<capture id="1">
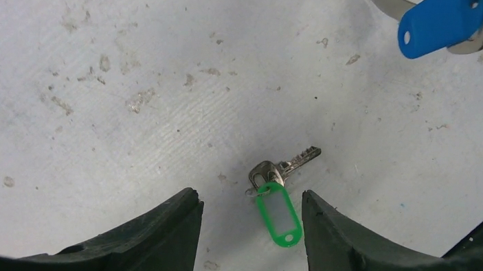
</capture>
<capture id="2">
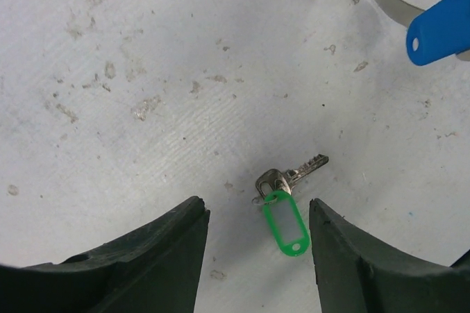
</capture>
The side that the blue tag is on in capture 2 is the right.
